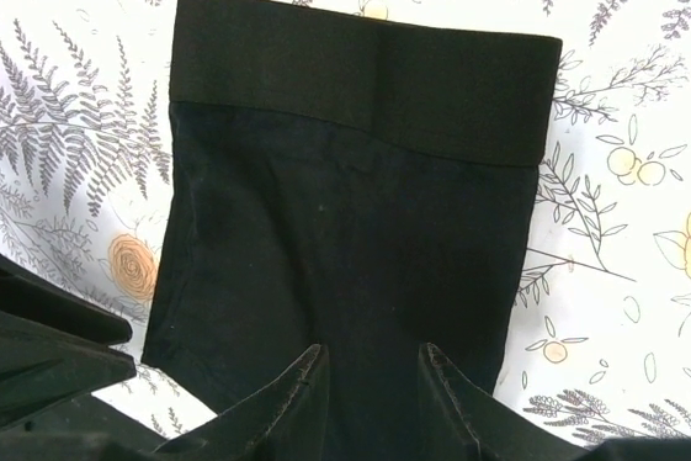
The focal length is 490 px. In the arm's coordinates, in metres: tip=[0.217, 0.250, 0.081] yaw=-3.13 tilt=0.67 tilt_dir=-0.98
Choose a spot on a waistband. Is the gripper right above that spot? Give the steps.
Waistband: pixel (455, 94)
Spot straight below the gripper: (428, 300)
Offset right in the image ≈ 0.007 m
Offset up in the image ≈ 0.078 m
Image right, in the arm's axes = (cos(yaw), sin(yaw)) = (cos(-3.13), sin(-3.13)) = (-1.000, -0.012)
Image up, in the arm's axes = (-sin(yaw), cos(yaw)) = (0.012, -1.000)
Move = offset right * image right + offset up * image up = 0.007 * (-1.000, -0.012) + 0.078 * (0.012, -1.000) = (-0.006, -0.078) m
New position = tip + move = (0.217, 0.250) + (-0.006, -0.078) = (0.211, 0.172) m
Length of the move = sqrt((-0.006)^2 + (-0.078)^2) = 0.078 m
Lined up (within 0.02 m)? 0.078 >= 0.02, so no
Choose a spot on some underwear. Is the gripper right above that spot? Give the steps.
Underwear: pixel (359, 155)
Spot straight below the gripper: (428, 300)
Offset right in the image ≈ -0.032 m
Offset up in the image ≈ 0.056 m
Image right, in the arm's axes = (cos(yaw), sin(yaw)) = (cos(-3.13), sin(-3.13)) = (-1.000, -0.012)
Image up, in the arm's axes = (-sin(yaw), cos(yaw)) = (0.012, -1.000)
Move = offset right * image right + offset up * image up = -0.032 * (-1.000, -0.012) + 0.056 * (0.012, -1.000) = (0.033, -0.056) m
New position = tip + move = (0.217, 0.250) + (0.033, -0.056) = (0.250, 0.194) m
Length of the move = sqrt(0.033^2 + (-0.056)^2) = 0.065 m
Lined up (within 0.02 m)? 0.065 >= 0.02, so no
